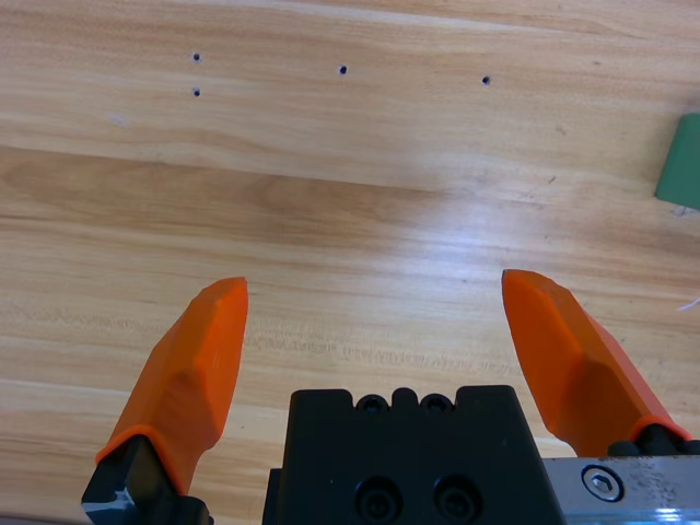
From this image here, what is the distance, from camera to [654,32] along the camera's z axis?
0.19m

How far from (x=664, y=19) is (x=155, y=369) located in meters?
0.24

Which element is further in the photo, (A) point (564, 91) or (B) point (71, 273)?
(B) point (71, 273)

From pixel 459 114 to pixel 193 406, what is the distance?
0.17 m

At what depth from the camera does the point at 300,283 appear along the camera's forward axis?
0.772ft

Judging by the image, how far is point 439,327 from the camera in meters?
0.24

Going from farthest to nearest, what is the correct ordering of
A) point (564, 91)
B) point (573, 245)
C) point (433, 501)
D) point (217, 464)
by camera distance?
point (217, 464), point (573, 245), point (564, 91), point (433, 501)

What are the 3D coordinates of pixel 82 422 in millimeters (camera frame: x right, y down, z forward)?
(-169, 100, 271)

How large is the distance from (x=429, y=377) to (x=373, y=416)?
0.600 ft

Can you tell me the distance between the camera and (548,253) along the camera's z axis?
8.82 inches

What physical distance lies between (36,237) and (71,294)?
36 millimetres

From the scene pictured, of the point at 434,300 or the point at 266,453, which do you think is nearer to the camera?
the point at 434,300

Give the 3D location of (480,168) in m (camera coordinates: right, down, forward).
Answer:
(0.065, -0.048, 0.212)

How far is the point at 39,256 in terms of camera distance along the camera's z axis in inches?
9.29

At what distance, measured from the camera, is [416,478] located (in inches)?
2.57

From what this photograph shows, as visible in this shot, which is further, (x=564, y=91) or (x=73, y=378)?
(x=73, y=378)

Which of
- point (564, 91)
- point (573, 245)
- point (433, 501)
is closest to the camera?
point (433, 501)

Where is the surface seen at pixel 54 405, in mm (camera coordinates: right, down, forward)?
(-185, 88, 267)

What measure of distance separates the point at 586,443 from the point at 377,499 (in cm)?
5.9

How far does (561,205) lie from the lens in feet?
0.71

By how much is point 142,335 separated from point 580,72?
266 millimetres

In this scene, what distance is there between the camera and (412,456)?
6.9 cm

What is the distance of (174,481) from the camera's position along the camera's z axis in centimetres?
8.3
